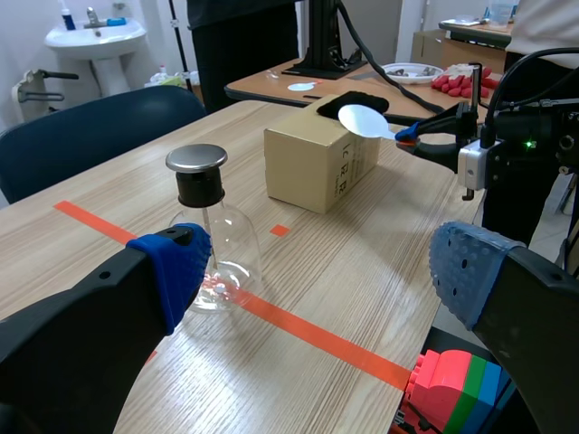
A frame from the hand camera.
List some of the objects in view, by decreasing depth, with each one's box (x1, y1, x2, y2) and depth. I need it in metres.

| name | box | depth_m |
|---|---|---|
| cardboard box | [411, 30, 446, 67] | 2.444 |
| white sink | [44, 19, 147, 96] | 2.142 |
| cardboard box | [441, 39, 506, 73] | 2.062 |
| black cloth | [192, 3, 299, 113] | 1.324 |
| white plate | [383, 63, 443, 84] | 1.038 |
| red fruit | [482, 78, 498, 90] | 0.880 |
| red fruit | [460, 88, 472, 98] | 0.866 |
| dark blue chair | [0, 86, 205, 203] | 0.591 |
| cardboard box | [264, 95, 380, 213] | 0.445 |
| clear glass bottle | [166, 145, 261, 313] | 0.334 |

